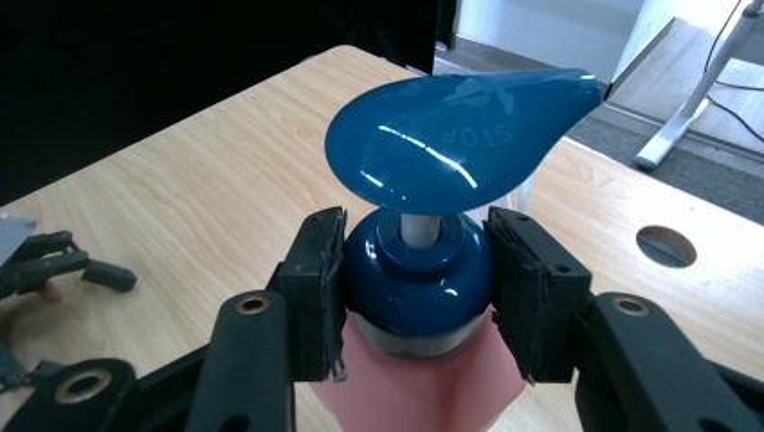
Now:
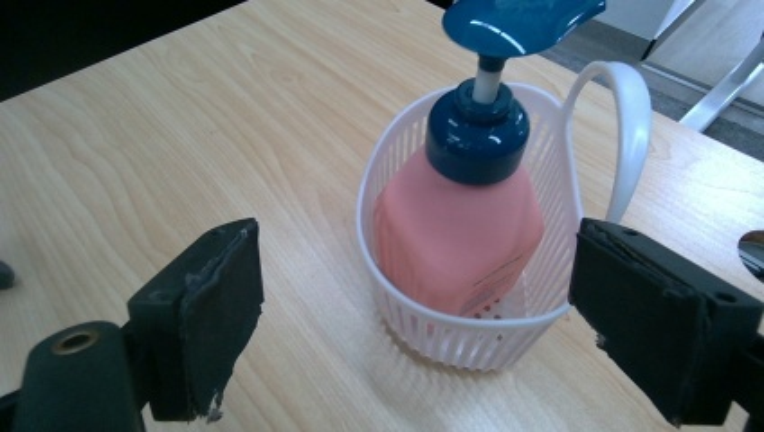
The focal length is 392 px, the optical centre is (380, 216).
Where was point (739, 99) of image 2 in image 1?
[690, 131]
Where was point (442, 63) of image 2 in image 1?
hidden
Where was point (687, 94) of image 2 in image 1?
[645, 128]
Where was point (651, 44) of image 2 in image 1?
[609, 87]
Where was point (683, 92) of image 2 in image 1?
[642, 127]
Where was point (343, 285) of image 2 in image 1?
hidden
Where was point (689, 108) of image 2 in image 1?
[647, 141]
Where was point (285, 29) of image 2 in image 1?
[305, 98]
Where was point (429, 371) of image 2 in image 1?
hidden
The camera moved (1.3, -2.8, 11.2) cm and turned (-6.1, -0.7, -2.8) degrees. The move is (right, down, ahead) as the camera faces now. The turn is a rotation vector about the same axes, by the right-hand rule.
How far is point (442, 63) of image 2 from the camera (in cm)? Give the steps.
Match in image 1: hidden, so can't triangulate
Depth by eye ≈ 38.2 cm
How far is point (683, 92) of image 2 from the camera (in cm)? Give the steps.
Match in image 1: (642, 127)
Lens distortion: small
Corrected for the turn = (642, 127) rotated by (6.1, 0.7, 2.8) degrees = (662, 95)
Disparity in x = 662 - 683 = -21 px
Pixels from centre = 662 - 380 = 282 px
Depth = (focal length * move right - pixels from centre * move ahead) / disparity = (392 * 1.3 - 282 * 11.2) / (-21) = (509.6 - 3158.4) / (-21) = -2648.8 / (-21) = 126.1 cm
